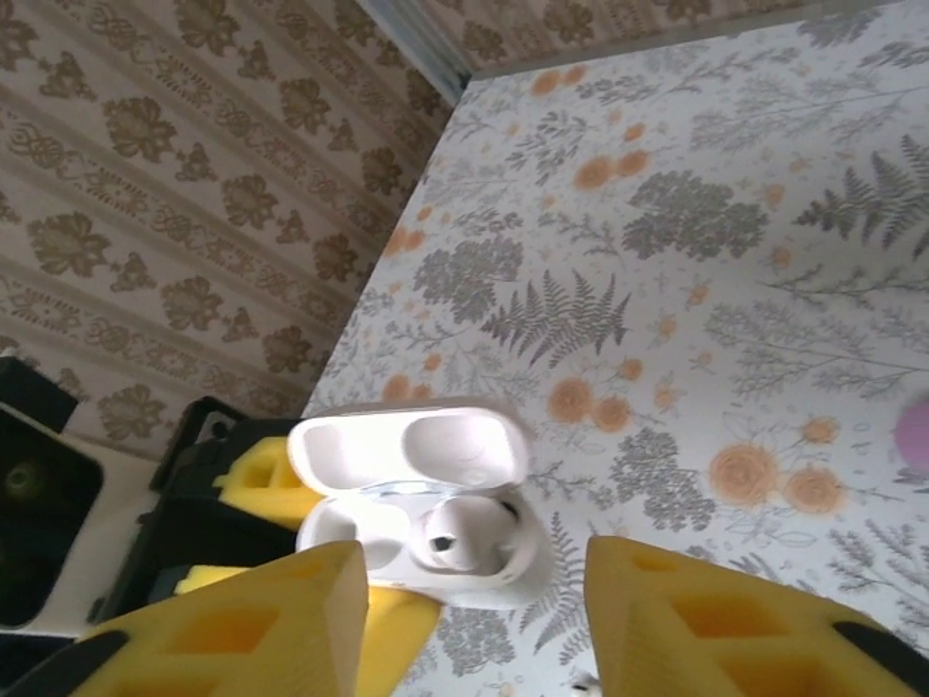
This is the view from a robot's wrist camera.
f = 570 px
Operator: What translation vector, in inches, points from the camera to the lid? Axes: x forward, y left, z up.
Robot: (4.8, 0.1, -0.8)
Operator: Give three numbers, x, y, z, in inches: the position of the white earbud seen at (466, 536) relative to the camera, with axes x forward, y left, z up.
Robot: (4.5, 0.0, -1.5)
